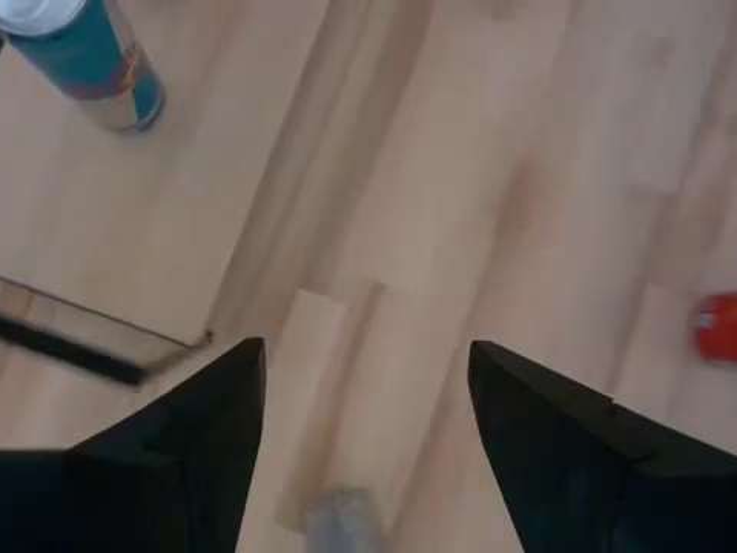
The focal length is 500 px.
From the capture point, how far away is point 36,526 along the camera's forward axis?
0.115 feet

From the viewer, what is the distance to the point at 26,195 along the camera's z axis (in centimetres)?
31.1

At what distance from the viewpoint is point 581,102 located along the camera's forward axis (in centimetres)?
43.1

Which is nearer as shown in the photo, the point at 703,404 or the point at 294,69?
the point at 294,69

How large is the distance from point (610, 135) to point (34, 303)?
479 mm

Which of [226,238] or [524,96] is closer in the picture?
[226,238]

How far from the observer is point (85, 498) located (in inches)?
1.45

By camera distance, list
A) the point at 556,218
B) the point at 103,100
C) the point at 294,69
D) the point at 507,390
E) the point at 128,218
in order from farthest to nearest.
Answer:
the point at 556,218, the point at 294,69, the point at 128,218, the point at 103,100, the point at 507,390

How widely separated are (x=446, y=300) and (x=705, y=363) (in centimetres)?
23.1

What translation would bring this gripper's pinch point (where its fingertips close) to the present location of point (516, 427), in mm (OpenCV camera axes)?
(23, 6, -22)

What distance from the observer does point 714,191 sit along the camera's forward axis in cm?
44.6

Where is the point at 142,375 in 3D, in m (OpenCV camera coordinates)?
(-0.093, 0.041, 0.198)

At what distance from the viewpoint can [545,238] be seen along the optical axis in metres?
0.419

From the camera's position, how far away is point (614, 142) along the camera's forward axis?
1.423 feet

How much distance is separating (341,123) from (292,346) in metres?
0.180

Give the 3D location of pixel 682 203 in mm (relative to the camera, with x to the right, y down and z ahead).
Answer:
(267, -62, 440)

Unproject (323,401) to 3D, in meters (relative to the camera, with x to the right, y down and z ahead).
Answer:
(-0.036, 0.097, 0.381)

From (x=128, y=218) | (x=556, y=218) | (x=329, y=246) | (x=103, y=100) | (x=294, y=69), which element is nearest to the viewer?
(x=103, y=100)

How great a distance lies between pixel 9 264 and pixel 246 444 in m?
0.310

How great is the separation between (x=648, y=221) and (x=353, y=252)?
253 millimetres

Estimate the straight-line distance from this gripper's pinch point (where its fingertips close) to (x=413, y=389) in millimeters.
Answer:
294

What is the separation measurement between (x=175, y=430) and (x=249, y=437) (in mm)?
25

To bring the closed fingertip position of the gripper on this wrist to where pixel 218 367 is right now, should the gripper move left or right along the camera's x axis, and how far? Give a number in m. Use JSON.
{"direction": "left", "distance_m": 0.029}

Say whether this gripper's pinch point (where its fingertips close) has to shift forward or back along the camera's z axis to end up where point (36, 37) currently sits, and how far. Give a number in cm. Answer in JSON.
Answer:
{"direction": "forward", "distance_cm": 9.2}

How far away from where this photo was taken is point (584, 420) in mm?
71

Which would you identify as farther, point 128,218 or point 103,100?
point 128,218

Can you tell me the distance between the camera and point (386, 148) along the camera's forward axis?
402 mm
